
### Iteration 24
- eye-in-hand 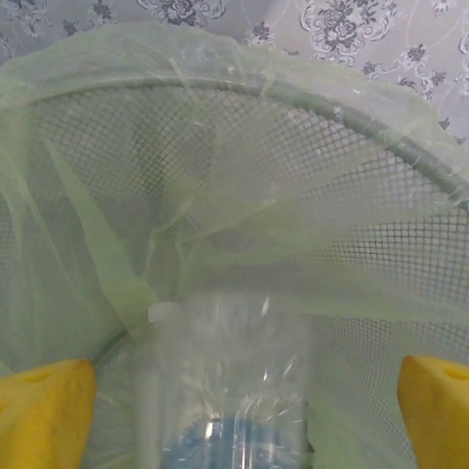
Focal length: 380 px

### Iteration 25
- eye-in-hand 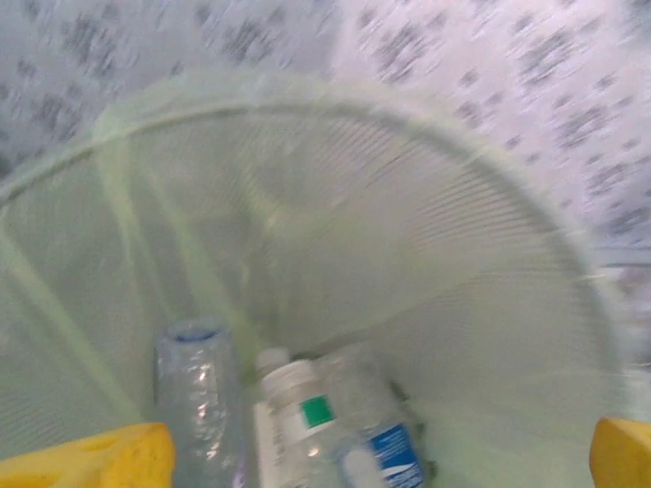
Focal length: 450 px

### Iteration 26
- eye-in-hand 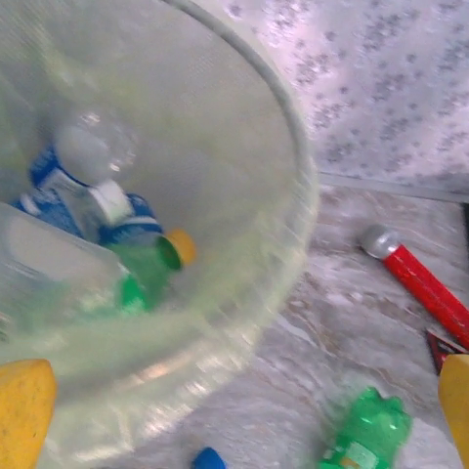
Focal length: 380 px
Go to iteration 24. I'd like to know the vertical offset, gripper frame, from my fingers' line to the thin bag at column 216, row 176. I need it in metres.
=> 0.015 up
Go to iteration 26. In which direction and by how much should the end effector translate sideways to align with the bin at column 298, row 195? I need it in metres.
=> 0.026 to the right
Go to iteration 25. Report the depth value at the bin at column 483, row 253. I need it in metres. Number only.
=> 0.216
